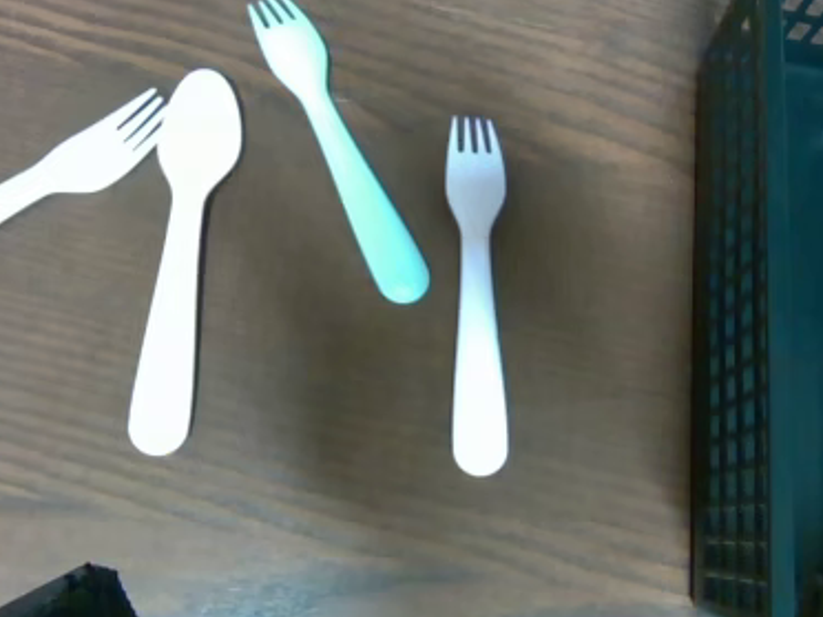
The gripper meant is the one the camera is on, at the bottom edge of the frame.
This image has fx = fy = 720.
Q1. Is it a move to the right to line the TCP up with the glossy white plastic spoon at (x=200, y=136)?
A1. nope

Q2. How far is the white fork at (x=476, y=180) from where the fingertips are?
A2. My estimate: 24.6 centimeters.

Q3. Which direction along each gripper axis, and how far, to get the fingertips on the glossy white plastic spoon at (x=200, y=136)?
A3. It's 10.8 centimeters to the left, 2.2 centimeters up and 24.3 centimeters forward.

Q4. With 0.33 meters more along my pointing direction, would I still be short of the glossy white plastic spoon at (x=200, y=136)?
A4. nope

